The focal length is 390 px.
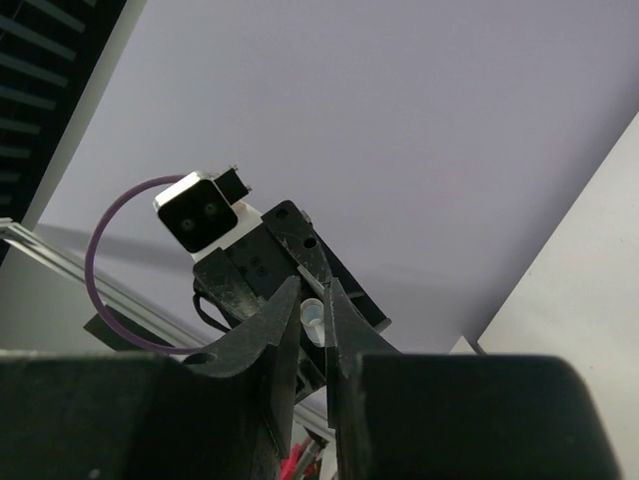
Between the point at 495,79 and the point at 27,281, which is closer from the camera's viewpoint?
the point at 495,79

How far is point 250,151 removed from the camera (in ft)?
2.404

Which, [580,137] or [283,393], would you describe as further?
[580,137]

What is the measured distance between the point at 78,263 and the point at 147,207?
190 millimetres

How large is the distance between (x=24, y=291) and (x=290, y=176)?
252.7 centimetres

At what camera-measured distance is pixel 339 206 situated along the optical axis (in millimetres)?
747

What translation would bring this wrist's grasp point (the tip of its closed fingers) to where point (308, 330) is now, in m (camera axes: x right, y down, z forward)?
(-0.006, 0.036, 0.083)

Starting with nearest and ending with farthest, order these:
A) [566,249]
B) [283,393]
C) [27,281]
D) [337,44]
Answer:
[283,393] < [566,249] < [337,44] < [27,281]

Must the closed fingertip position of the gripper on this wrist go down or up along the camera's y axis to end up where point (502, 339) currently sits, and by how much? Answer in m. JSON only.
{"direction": "down", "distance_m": 0.150}

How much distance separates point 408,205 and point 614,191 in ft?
1.063

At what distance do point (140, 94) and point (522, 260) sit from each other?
78.8 centimetres

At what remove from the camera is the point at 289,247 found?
228 mm

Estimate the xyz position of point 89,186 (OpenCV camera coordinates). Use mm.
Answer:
(-466, -99, 757)

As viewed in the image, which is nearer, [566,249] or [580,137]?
[566,249]

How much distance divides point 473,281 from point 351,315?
0.710 metres

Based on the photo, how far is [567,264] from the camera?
59.3 cm

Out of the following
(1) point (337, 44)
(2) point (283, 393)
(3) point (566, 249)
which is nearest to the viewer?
(2) point (283, 393)

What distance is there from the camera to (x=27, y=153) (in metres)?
2.498

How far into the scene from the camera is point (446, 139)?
2.410 feet

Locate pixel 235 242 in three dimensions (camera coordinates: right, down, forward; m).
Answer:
(-0.059, 0.003, 0.250)

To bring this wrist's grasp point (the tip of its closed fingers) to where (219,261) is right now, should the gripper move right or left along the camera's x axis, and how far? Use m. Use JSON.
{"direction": "left", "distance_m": 0.060}

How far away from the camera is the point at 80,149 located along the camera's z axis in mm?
750

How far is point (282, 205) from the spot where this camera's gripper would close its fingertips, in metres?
0.109

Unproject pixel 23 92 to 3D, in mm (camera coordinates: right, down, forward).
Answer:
(-1852, -878, 2355)

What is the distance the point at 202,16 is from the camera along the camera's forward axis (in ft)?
2.315

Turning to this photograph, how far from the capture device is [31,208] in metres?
2.626

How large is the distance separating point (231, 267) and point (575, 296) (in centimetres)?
50.2
